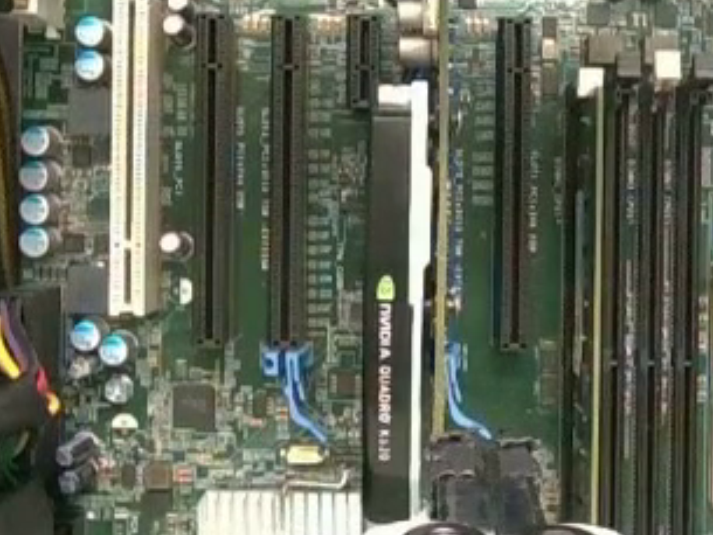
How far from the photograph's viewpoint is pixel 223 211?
9.99 inches

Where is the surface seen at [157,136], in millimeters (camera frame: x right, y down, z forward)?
(-53, -36, 252)

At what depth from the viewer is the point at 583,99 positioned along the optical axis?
0.759ft

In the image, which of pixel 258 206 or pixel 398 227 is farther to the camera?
pixel 258 206

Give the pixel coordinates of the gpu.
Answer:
(389, 302)

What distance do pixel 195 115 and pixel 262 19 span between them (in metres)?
0.032

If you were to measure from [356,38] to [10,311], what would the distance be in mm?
113

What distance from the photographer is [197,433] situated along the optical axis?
10.26 inches

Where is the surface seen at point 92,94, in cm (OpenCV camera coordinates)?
(-7.1, -4.7, 25.0)

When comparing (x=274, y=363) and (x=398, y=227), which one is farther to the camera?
(x=274, y=363)

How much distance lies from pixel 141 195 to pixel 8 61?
51 mm

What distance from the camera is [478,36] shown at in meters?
0.248

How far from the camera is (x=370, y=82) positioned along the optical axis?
0.816ft

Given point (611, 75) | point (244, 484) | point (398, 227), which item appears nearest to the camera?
point (398, 227)

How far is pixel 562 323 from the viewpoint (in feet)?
0.826

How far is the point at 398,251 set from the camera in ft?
0.572

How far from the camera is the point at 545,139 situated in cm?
24.9

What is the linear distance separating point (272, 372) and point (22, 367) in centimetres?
6.2
